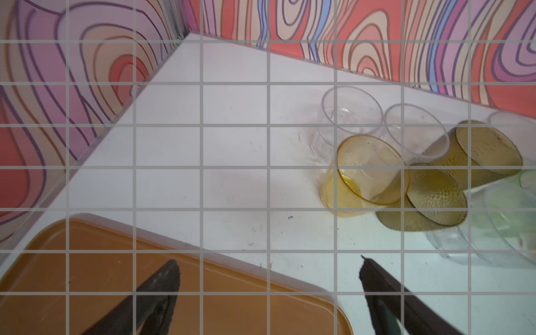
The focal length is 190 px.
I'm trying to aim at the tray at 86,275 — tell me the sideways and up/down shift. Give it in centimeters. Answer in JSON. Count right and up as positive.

{"right_cm": -21.0, "up_cm": -11.7}

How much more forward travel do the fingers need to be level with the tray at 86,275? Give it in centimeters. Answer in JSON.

{"answer_cm": 8.1}

